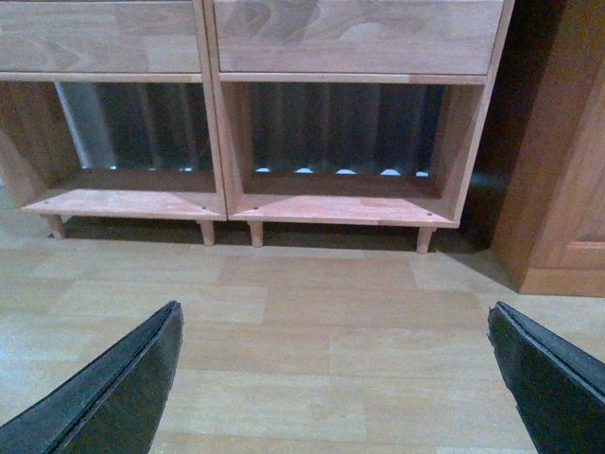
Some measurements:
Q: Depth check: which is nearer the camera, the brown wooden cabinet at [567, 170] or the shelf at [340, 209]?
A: The brown wooden cabinet, I think.
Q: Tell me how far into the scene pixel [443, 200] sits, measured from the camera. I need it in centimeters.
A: The camera is 106.7 centimeters from pixel [443, 200].
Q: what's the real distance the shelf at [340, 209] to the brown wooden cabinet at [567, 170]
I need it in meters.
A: It's about 0.534 meters.
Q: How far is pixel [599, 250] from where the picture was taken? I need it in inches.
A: Estimated at 32.3 inches.
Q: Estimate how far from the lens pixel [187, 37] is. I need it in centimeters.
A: Pixel [187, 37] sits about 77.6 centimeters away.
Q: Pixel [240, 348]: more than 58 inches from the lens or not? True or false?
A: False
